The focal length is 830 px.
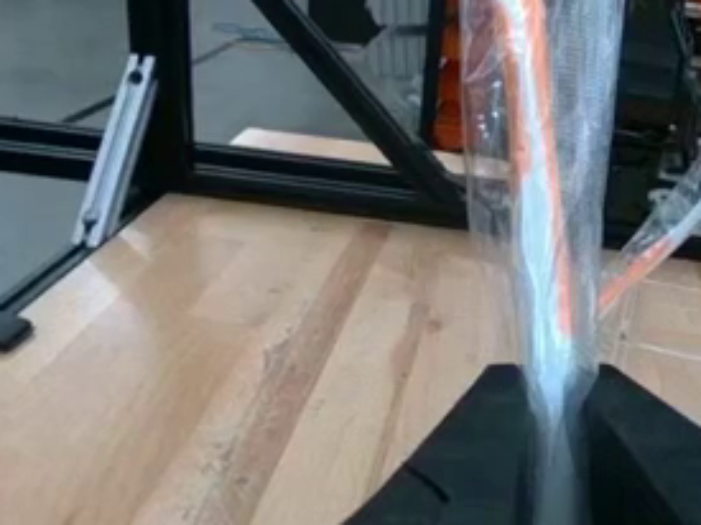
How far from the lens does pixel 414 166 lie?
622mm

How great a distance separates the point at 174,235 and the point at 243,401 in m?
0.21

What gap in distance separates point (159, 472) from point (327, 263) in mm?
225

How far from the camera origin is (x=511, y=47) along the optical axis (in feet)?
0.34

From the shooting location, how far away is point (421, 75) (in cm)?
255.4

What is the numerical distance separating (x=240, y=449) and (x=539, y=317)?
311mm

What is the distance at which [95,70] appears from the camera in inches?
139.43

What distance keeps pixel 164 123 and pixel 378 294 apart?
9.12 inches

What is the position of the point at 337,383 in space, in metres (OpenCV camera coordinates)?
(-0.005, 0.063, 0.440)

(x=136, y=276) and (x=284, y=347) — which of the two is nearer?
(x=284, y=347)

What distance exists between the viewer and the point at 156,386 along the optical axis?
0.43 m

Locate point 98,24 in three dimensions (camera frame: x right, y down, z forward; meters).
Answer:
(-1.178, -1.135, 4.129)

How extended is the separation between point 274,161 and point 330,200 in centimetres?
7.4

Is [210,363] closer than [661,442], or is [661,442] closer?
[661,442]

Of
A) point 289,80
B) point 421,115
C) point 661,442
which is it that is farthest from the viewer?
point 289,80

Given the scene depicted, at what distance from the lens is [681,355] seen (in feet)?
1.55

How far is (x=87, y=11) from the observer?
171.37 inches

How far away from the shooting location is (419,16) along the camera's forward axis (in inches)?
97.25

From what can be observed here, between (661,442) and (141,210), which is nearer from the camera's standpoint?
(661,442)

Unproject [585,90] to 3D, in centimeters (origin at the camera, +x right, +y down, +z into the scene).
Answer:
(3.0, -2.2, 10.4)

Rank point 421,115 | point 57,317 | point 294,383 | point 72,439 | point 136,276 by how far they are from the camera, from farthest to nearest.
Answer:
point 421,115 → point 136,276 → point 57,317 → point 294,383 → point 72,439

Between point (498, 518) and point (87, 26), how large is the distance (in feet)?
14.22

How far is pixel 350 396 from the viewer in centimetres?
43.0
